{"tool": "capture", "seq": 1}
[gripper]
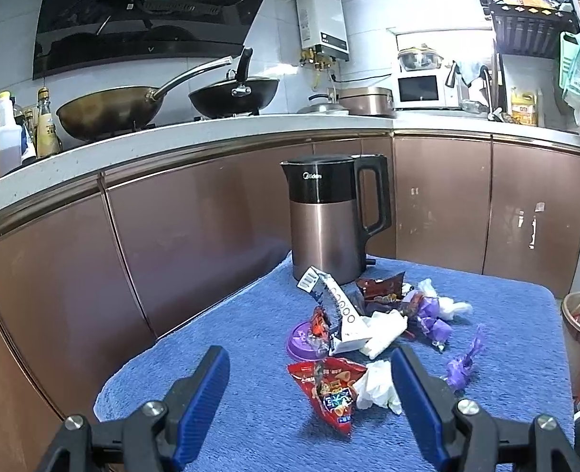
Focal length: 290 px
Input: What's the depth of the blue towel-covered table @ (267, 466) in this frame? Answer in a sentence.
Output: The blue towel-covered table @ (267, 466) sits about 21.6 centimeters away.
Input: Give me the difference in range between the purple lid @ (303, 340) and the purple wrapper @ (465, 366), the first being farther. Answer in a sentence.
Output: The gap is 10.9 centimeters.
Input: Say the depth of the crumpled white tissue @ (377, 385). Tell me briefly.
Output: Roughly 25.1 centimeters from the viewpoint.
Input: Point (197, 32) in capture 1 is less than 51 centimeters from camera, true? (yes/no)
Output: No
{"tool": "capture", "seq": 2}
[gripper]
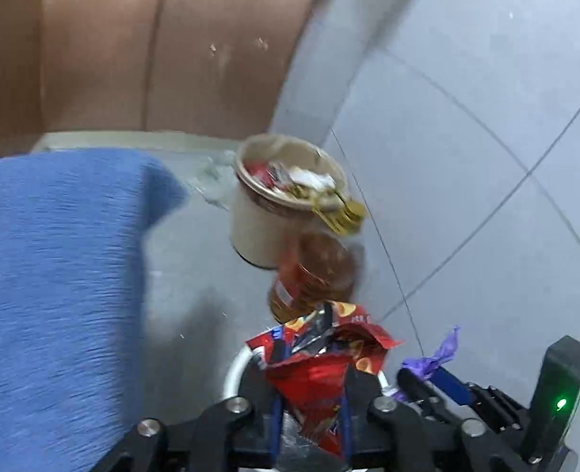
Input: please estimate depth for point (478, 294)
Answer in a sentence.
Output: That's 32.4 centimeters.
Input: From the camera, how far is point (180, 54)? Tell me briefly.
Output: Maybe 74.9 centimeters.
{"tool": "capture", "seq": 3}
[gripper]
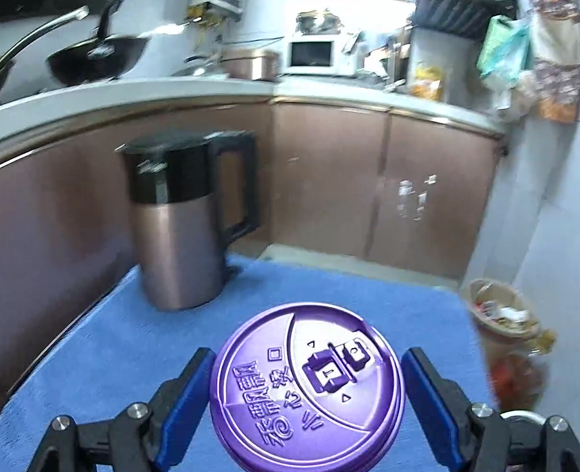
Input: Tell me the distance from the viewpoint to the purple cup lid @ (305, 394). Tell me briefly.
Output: Roughly 9.3 centimeters.
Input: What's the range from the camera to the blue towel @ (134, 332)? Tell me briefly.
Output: 35.3 centimeters.
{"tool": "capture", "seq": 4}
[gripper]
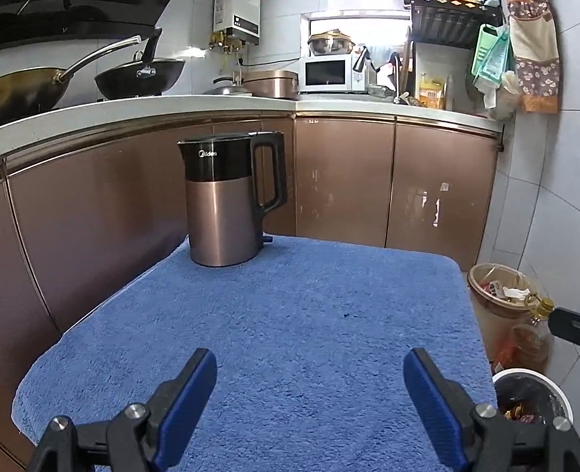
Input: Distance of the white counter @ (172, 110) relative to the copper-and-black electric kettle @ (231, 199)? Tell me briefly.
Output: Best guess: 29.1 centimeters.
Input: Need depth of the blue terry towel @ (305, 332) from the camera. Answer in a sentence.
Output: The blue terry towel @ (305, 332) sits about 36.2 centimeters away.
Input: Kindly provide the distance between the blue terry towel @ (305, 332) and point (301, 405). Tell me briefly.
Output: Around 11.5 centimeters, point to point.
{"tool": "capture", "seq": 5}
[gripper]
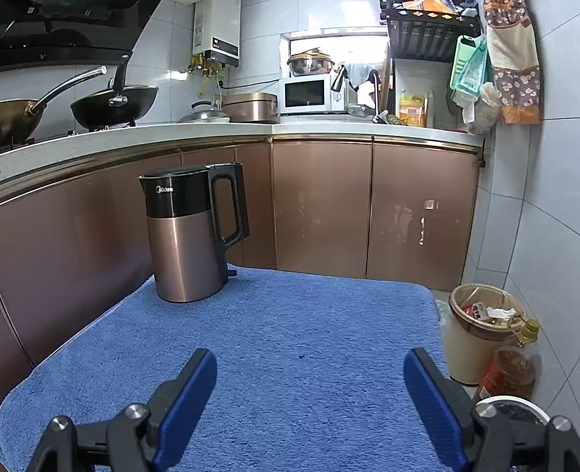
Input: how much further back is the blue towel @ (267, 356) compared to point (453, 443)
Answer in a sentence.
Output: That's about 31.5 centimeters.
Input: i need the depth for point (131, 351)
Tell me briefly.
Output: Depth: 37.4 centimeters.
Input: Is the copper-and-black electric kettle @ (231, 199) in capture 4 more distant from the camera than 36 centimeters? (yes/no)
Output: Yes
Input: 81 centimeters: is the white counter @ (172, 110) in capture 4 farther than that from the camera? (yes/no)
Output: No
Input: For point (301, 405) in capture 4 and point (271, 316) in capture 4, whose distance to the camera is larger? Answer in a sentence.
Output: Point (271, 316) in capture 4 is further away.
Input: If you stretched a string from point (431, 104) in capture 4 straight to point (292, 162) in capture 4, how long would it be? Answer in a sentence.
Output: It's about 87.1 centimeters.
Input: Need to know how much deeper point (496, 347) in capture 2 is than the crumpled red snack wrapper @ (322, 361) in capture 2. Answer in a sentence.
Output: That's about 18.6 centimeters.
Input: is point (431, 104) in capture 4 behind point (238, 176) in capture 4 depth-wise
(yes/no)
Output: Yes
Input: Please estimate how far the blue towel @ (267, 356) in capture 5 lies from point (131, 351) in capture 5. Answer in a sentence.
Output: They're about 21.4 centimeters apart.
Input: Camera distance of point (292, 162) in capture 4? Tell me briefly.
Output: Close to 132.8 centimeters.
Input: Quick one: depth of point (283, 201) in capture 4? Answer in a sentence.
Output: Its depth is about 57.1 centimeters.
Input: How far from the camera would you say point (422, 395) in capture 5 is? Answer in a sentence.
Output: The depth is 8.4 centimeters.
